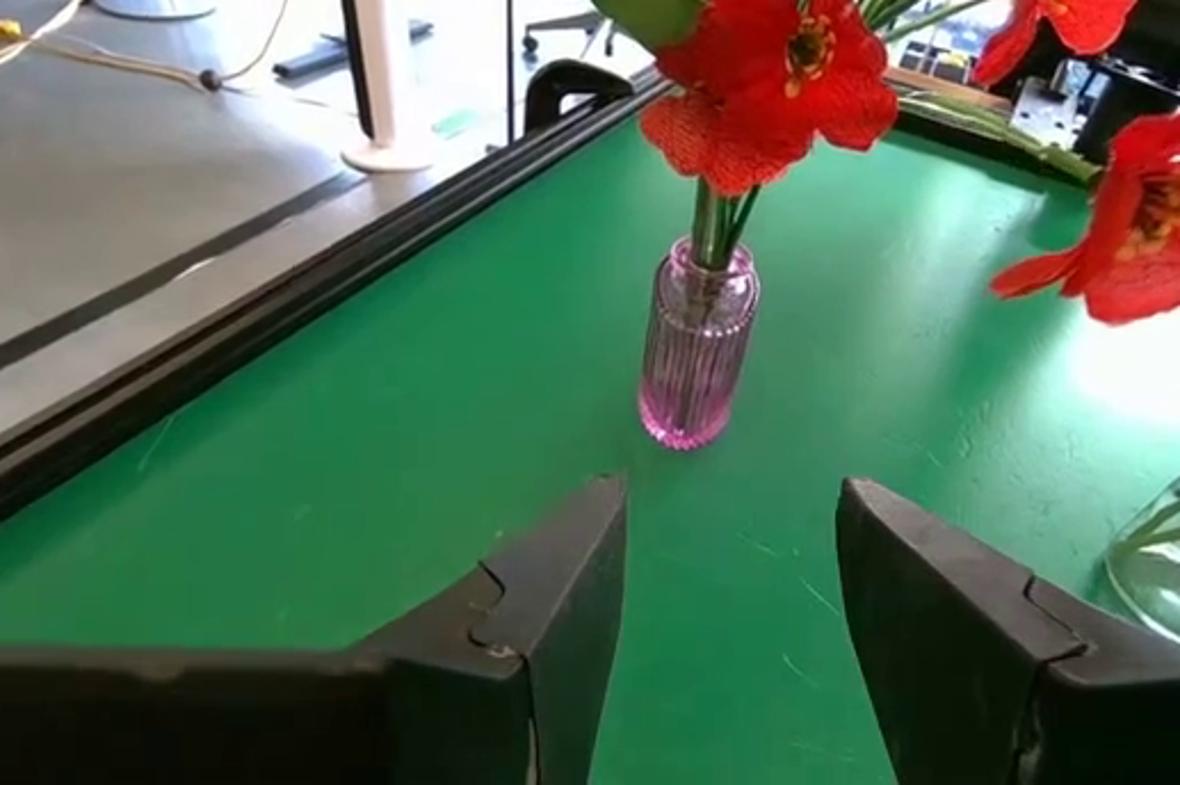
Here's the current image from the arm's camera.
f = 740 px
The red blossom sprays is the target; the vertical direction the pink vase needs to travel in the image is up.
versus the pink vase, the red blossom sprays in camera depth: closer
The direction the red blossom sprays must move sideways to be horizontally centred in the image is left.
